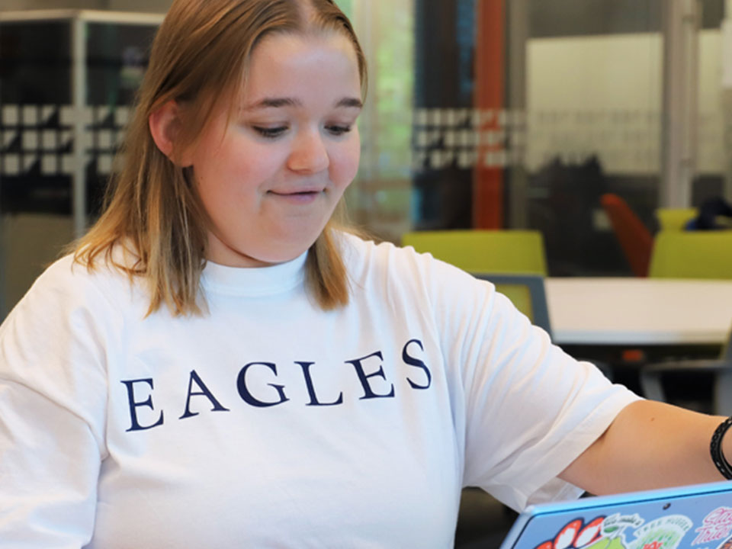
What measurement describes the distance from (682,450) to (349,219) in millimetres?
576

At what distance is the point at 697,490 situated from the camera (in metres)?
0.88

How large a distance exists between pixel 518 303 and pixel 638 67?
16.8 feet

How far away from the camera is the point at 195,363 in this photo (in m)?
1.22

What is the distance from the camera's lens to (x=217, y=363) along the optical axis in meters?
1.23

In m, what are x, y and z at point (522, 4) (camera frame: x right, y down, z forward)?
(1.00, -1.72, 6.97)

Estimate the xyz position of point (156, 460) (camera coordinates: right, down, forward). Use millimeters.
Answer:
(-220, 196, 1160)

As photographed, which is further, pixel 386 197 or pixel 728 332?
pixel 386 197

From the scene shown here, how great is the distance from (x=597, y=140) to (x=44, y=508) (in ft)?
21.4

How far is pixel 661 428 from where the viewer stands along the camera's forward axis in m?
1.23

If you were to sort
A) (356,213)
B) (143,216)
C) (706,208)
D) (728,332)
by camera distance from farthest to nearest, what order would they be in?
(356,213) > (706,208) > (728,332) > (143,216)

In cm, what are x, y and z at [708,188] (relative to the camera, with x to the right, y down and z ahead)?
(243, -61, 774)

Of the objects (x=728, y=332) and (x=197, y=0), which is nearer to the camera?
(x=197, y=0)

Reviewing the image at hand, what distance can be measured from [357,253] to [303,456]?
326 mm

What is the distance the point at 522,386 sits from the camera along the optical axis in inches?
52.6

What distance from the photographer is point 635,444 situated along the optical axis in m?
1.24

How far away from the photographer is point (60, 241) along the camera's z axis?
5.56 meters

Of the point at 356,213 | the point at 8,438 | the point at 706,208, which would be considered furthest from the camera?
the point at 356,213

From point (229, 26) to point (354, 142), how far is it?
0.20m

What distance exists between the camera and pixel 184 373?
1210 mm

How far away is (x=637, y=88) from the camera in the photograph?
23.9ft

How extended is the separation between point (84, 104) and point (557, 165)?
3.15 m

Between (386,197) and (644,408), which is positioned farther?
(386,197)
